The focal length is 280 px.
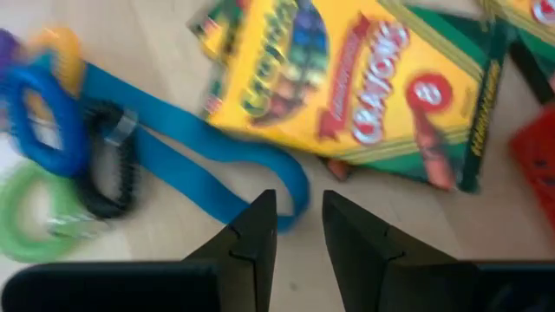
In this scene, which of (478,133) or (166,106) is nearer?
(478,133)

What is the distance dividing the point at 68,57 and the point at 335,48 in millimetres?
131

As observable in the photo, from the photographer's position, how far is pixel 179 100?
0.15 m

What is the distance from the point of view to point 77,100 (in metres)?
0.14

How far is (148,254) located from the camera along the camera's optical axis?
0.449 ft

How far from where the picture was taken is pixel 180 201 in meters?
0.14

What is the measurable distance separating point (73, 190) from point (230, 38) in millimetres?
110

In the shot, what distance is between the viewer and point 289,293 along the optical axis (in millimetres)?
126

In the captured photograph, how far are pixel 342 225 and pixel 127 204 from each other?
10.8 centimetres

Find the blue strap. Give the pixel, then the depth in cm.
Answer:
(187, 175), 13.9 cm

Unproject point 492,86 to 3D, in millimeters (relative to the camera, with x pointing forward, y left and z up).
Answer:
(111, -86, 27)

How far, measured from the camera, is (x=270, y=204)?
0.09 meters

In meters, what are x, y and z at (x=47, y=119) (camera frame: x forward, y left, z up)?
(0.147, 0.120, 0.019)

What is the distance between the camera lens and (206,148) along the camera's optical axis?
14.1 centimetres

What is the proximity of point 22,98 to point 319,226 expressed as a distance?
153mm

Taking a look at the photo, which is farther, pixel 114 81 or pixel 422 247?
pixel 114 81

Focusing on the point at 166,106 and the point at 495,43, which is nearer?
the point at 495,43

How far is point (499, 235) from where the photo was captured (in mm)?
121
